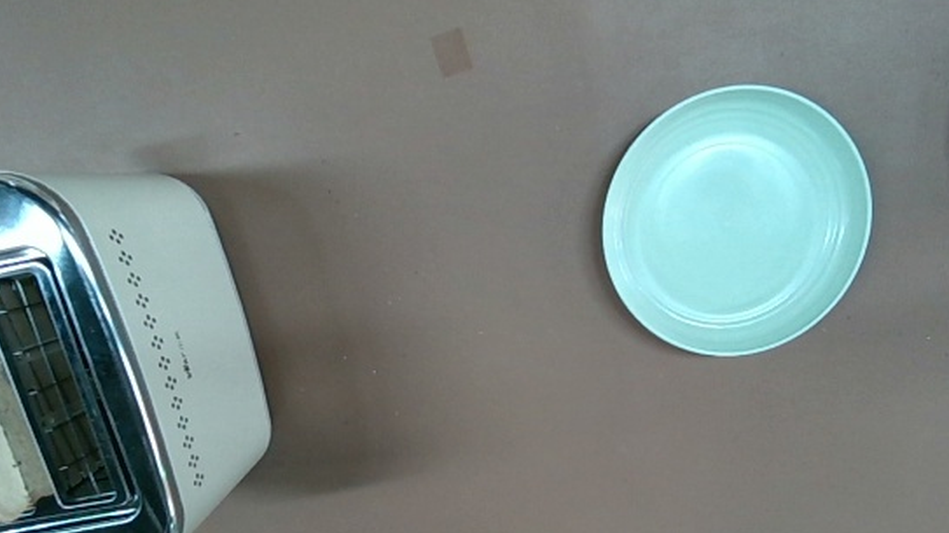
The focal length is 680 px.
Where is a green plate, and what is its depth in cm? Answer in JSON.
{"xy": [738, 208], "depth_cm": 51.5}
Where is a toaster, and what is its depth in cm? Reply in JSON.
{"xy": [86, 287], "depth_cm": 37.1}
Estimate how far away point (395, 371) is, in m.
0.565
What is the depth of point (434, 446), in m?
0.581
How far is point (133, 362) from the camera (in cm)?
38.9
